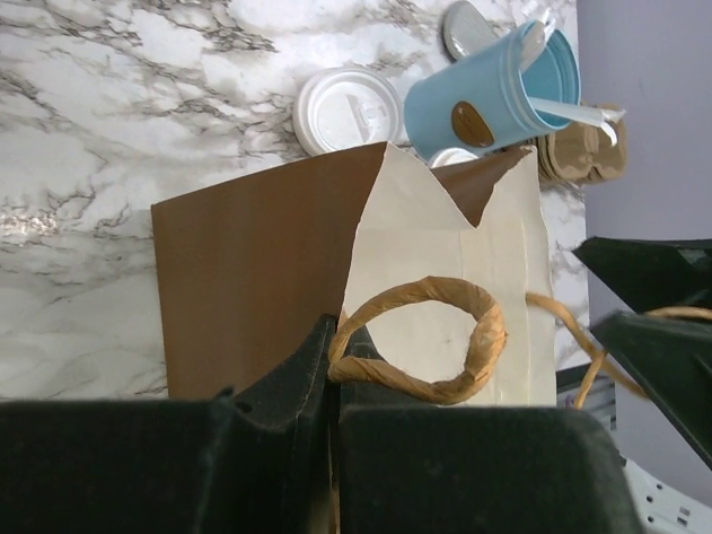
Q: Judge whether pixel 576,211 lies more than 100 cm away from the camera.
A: no
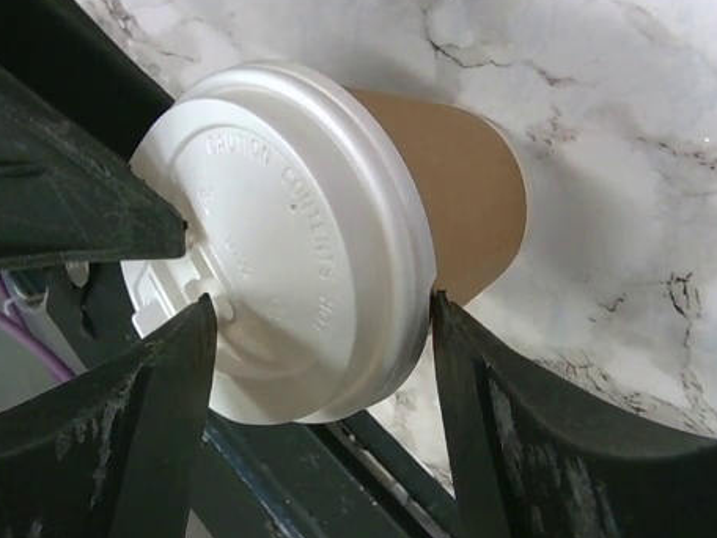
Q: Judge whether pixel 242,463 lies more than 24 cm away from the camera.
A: yes
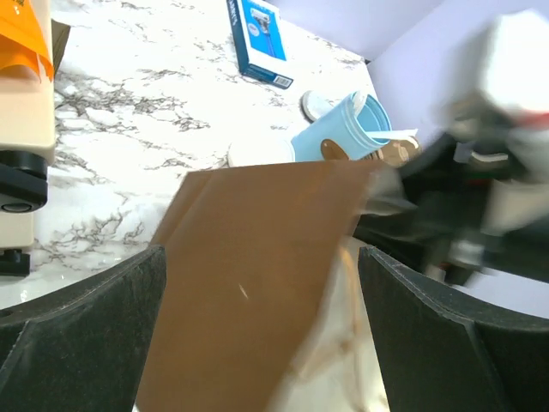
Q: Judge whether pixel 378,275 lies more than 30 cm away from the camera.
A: no
